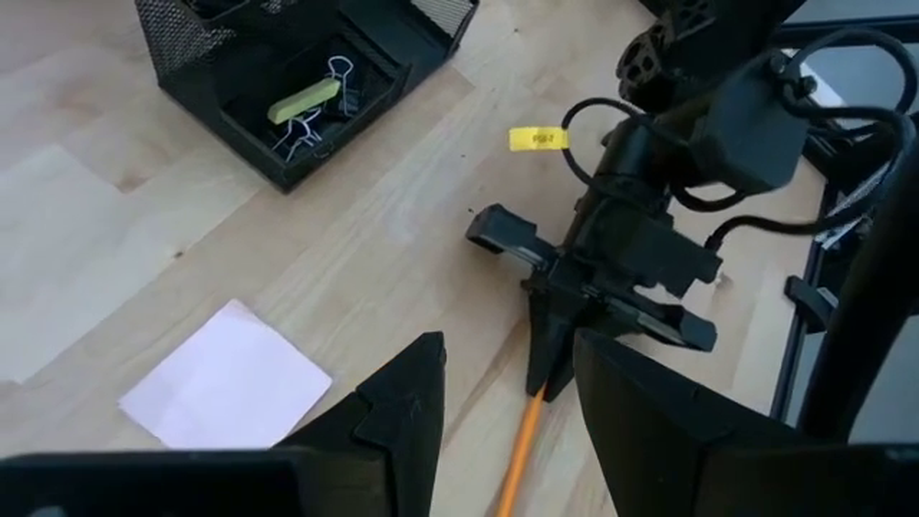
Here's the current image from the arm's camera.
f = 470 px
How far do the arm's fingertips sit from the yellow-green highlighter?
Answer: Approximately 9.8 inches.
